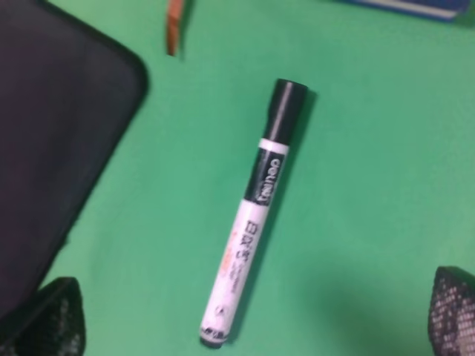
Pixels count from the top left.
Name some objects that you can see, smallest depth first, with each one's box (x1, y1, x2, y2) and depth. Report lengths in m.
- black and white marker: [200, 79, 307, 347], 0.231 m
- brown wooden stick: [166, 0, 185, 56], 0.245 m

